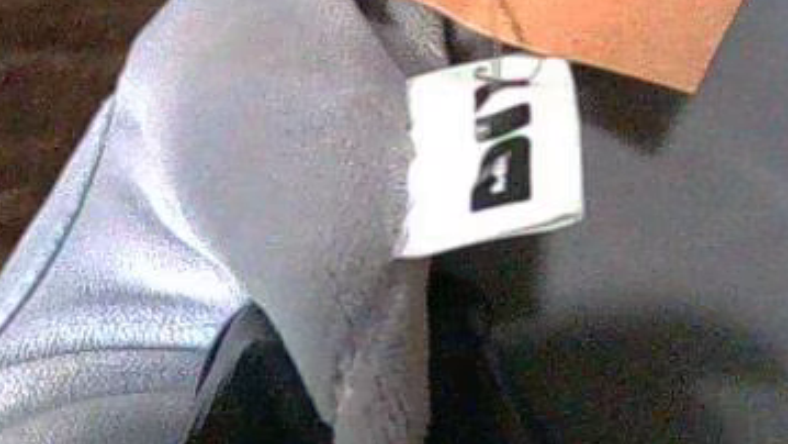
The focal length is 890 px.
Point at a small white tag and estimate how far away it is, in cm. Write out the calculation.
Location: (497, 141)
Opposite edges: (413, 157), (580, 150)
Size in the image = sqrt((580 - 413)^2 + (157 - 150)^2) = 167 px
True size: about 1.5 cm
Depth = focal length * true size / size in the image = 890 * 1.5 / 167 = 8.0 cm
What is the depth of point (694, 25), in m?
0.090
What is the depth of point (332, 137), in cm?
8.7
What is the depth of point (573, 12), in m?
0.093
